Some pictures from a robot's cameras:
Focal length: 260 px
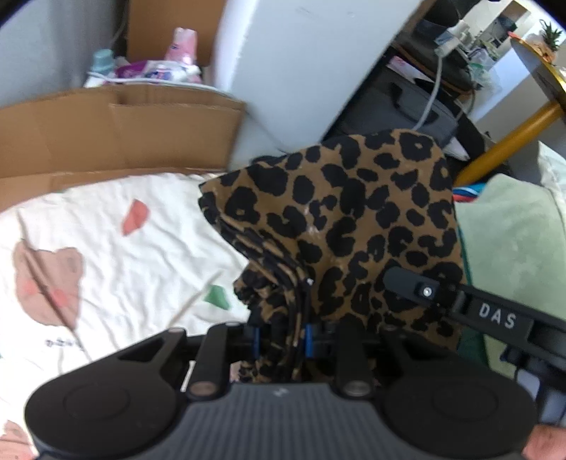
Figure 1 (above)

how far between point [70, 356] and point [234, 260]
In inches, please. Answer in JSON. {"estimate_in": 14.8}
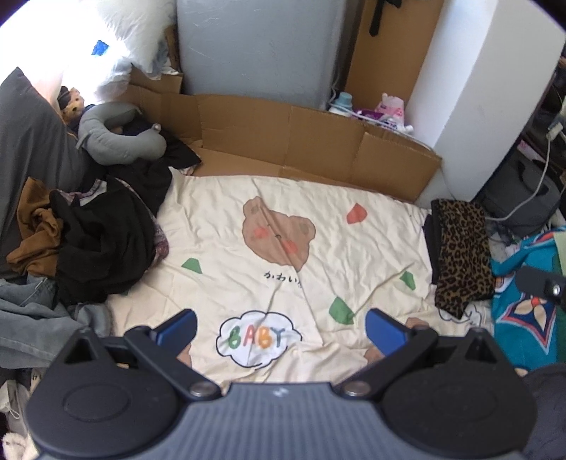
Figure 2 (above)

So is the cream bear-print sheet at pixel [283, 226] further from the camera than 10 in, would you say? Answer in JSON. {"estimate": true}
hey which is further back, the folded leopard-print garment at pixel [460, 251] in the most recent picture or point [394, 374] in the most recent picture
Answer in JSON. {"estimate": "folded leopard-print garment at pixel [460, 251] in the most recent picture"}
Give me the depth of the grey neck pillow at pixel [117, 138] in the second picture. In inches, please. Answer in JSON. {"estimate_in": 22.4}
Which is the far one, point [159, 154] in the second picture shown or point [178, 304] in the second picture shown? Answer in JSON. {"estimate": "point [159, 154] in the second picture shown"}
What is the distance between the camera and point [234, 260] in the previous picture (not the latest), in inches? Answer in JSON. {"estimate_in": 19.3}
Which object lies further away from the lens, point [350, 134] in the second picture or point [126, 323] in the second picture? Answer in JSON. {"estimate": "point [350, 134] in the second picture"}
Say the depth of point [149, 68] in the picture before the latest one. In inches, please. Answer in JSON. {"estimate_in": 14.2}
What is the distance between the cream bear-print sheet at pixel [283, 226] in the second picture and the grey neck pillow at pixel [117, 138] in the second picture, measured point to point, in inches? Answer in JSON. {"estimate_in": 20.8}
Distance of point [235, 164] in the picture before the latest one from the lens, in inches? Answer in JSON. {"estimate_in": 23.7}
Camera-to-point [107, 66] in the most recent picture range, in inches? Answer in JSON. {"estimate_in": 20.4}
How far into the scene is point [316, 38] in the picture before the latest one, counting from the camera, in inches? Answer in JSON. {"estimate_in": 13.3}
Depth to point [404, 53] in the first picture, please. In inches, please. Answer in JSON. {"estimate_in": 18.6}
